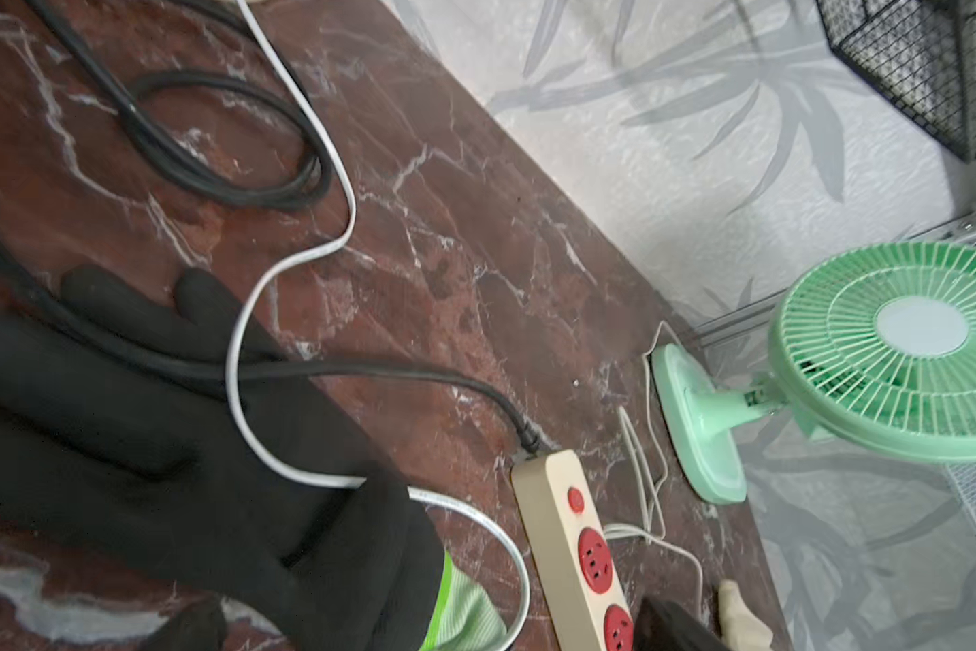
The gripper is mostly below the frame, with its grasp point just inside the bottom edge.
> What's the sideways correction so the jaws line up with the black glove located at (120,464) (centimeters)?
Left 10.3 cm
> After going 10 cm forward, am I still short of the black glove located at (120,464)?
No
